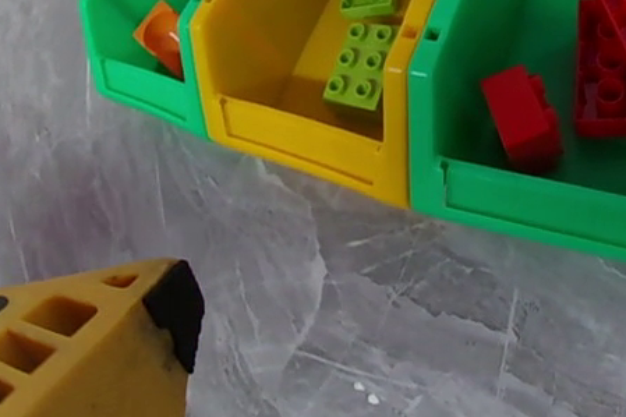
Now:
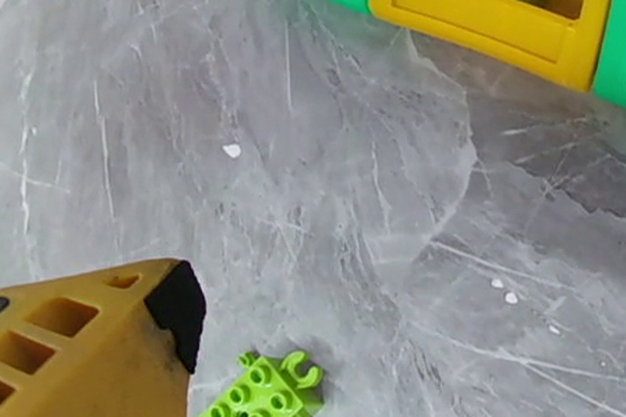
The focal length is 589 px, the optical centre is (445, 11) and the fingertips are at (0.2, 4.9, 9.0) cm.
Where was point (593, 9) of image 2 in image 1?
[393, 134]
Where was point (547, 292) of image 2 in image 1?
[404, 392]
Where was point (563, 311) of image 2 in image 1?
[422, 409]
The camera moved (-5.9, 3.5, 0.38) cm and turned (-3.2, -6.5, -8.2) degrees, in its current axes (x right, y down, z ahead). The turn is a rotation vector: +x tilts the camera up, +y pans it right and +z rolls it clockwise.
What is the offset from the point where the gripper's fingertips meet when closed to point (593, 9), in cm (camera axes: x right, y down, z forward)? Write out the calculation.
In image 1: (393, 134)
Lens distortion: small
Without the rotation = (393, 134) rotated by (3.2, 6.5, 8.2) degrees = (446, 96)
Disparity in x = 446 - 593 = -147 px
Pixels from centre = 446 - 445 = 1 px
Depth = (focal length × move right - pixels from centre × move ahead) / disparity = (589 × (-5.9) - 1 × 0.38) / (-147) = (-3475.1 - 0.38) / (-147) = -3475.48 / (-147) = 23.6 cm
Right of the camera = (x - centre x) × depth / focal length = (593 - 445) × 23.6 / 589 = 5.9 cm
Down from the camera = (y - centre y) × depth / focal length = (9 - 11) × 23.6 / 589 = -0.1 cm
From the fingertips = (right, down, depth) - fingertips = (5.9, -0.1, 23.6) - (0.2, 4.9, 9.0) = (5.7, -5.0, 14.6) cm
Between the fingers? no
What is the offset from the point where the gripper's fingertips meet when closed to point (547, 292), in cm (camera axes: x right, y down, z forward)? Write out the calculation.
In image 1: (404, 392)
Lens distortion: too large to triangulate
Depth by eye ≈ 22.4 cm
Right of the camera ≈ 4.3 cm
Down from the camera ≈ 11.9 cm
From the fingertips = (right, down, depth) - fingertips = (4.3, 11.9, 22.4) - (0.2, 4.9, 9.0) = (4.1, 7.0, 13.4) cm
Between the fingers? no
